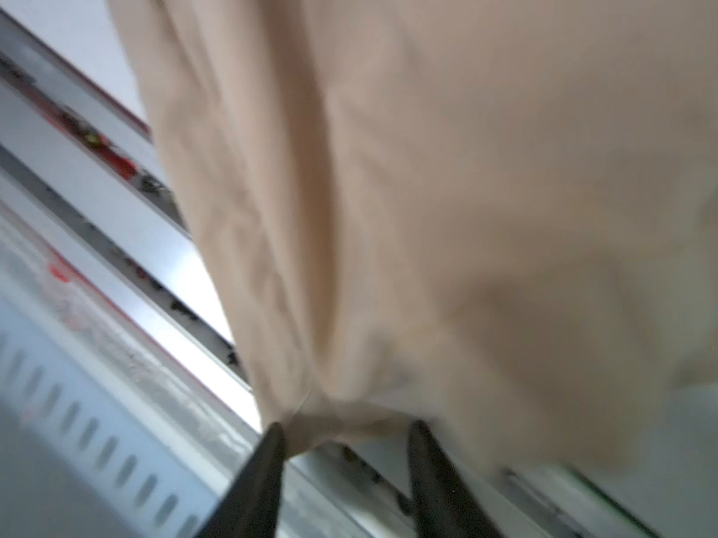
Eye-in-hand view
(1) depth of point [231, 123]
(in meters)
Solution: around 0.096 metres
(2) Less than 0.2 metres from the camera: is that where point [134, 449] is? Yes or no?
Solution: yes
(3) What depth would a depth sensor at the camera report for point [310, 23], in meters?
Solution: around 0.085 metres
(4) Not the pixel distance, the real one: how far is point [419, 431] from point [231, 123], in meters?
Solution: around 0.106 metres
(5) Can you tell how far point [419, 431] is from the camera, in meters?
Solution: around 0.088 metres
